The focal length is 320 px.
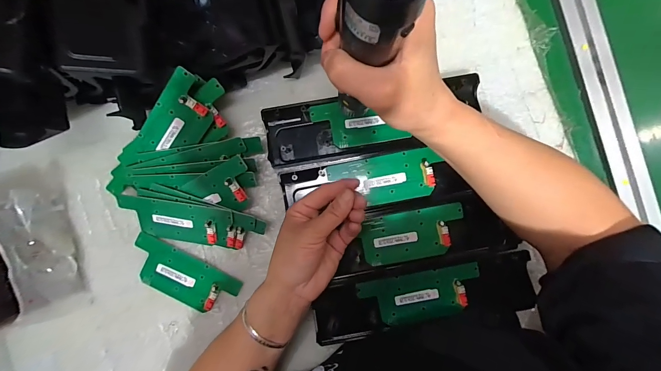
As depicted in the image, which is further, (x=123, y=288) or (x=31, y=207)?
(x=123, y=288)

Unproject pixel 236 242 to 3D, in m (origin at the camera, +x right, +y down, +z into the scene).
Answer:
(-0.109, 0.066, 0.370)

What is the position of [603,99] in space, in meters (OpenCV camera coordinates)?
(0.323, -0.102, 0.380)

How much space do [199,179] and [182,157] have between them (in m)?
0.034

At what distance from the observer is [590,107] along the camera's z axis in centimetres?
38.0

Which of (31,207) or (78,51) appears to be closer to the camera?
(78,51)

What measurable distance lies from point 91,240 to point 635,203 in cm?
65.0

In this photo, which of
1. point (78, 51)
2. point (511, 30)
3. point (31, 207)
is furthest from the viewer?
point (511, 30)

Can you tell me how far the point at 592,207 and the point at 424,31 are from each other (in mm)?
201

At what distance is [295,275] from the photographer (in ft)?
0.929

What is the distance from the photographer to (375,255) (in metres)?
0.366

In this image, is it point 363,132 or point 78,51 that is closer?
point 78,51

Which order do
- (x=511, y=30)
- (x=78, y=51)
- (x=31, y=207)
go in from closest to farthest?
1. (x=78, y=51)
2. (x=31, y=207)
3. (x=511, y=30)

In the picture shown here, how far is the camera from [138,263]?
0.390 metres

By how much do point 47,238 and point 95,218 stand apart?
4.9cm

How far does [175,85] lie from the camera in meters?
0.319

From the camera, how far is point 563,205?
0.258 m

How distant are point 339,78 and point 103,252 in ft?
1.225

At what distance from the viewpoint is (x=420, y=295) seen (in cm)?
36.4

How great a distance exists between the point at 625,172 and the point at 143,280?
0.584 meters

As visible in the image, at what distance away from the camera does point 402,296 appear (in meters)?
0.365

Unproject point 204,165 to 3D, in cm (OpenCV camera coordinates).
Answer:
(-13.9, -2.2, 35.6)

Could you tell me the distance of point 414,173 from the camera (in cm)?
36.8
